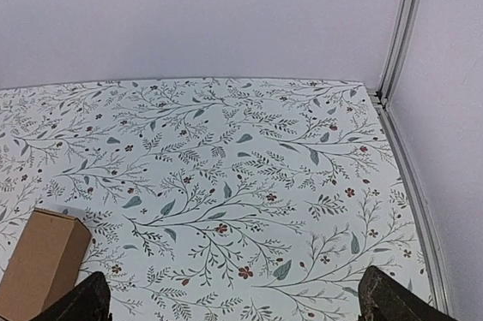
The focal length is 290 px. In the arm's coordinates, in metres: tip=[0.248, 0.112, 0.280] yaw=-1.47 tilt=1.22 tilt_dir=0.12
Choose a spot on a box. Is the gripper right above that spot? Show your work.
Box: pixel (41, 273)
Going straight down, the gripper lands: below the picture
Offset right in the picture ≈ -0.265 m
Offset up in the picture ≈ 0.064 m
Picture right, in the arm's axes = (cos(yaw), sin(yaw)) = (cos(-1.47), sin(-1.47)) = (0.101, -0.995)
Picture up, in the arm's axes = (-sin(yaw), cos(yaw)) = (0.995, 0.101)
Move = offset right × picture right + offset up × picture up = -0.265 × (0.101, -0.995) + 0.064 × (0.995, 0.101) = (0.037, 0.270) m
New position = tip + move = (0.248, 0.112) + (0.037, 0.270) = (0.285, 0.382) m
Length of the move = √(0.037² + 0.270²) = 0.273 m
Lined up (within 0.02 m)? 0.273 ≥ 0.02, so no
